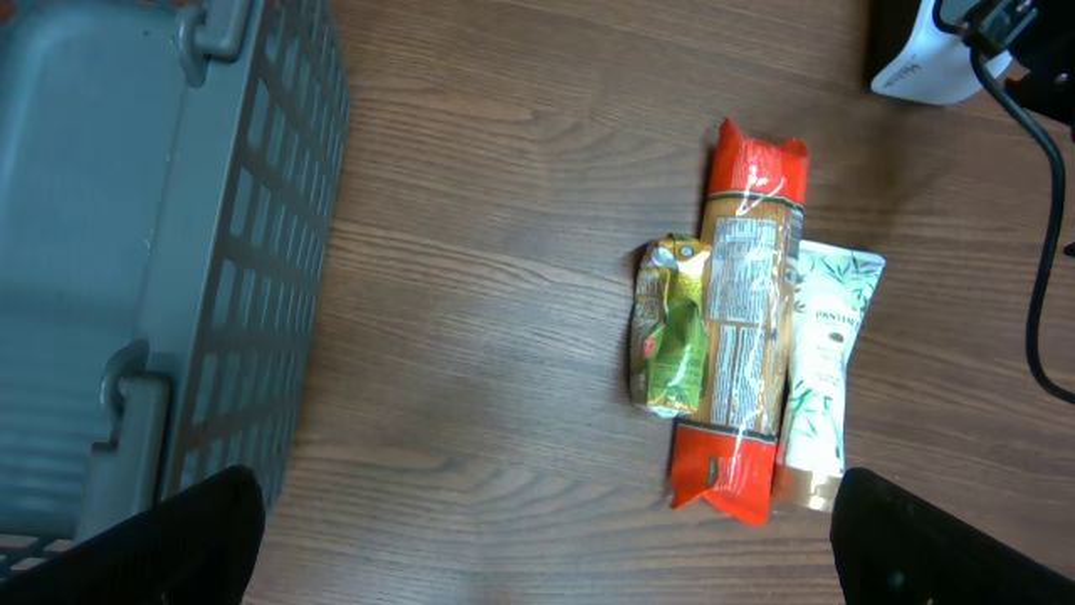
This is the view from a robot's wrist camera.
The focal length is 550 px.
To put the packet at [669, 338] where the grey plastic basket at [121, 175] is, should it go right or left in the photo? left
In the robot's view, is the packet wider than 7.5cm? Reply YES or NO. NO
With the grey plastic basket at [121, 175] as the fixed target, is the packet moved down or up in the image? up
